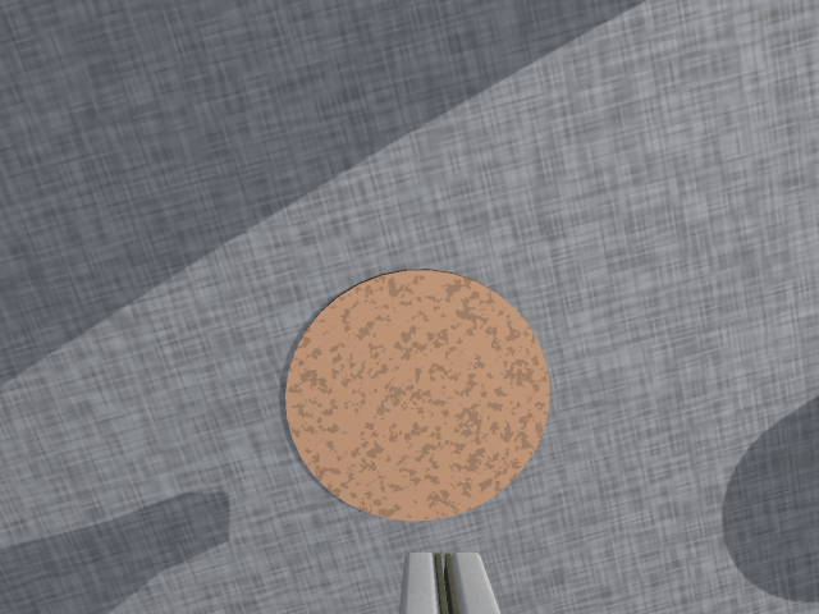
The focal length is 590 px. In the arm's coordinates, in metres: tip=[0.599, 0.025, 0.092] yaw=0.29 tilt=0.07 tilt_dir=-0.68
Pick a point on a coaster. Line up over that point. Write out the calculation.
Coaster: pixel (417, 394)
Going straight down, the gripper lands at: (414, 419)
Error right in the picture ≈ 0.001 m
Error up in the picture ≈ 0.009 m
Picture right, in the arm's axes = (cos(yaw), sin(yaw)) = (cos(0.29), sin(0.29)) = (0.958, 0.286)
Picture up, in the arm's axes = (-sin(yaw), cos(yaw)) = (-0.286, 0.958)
Move = error right × picture right + error up × picture up = 0.001 × (0.958, 0.286) + 0.009 × (-0.286, 0.958) = (-0.002, 0.009) m
New position = tip + move = (0.599, 0.025) + (-0.002, 0.009) = (0.597, 0.034) m
Length of the move = √((-0.002)² + 0.009²) = 0.009 m
Lined up already (within 0.02 m)? 0.009 < 0.02, so yes
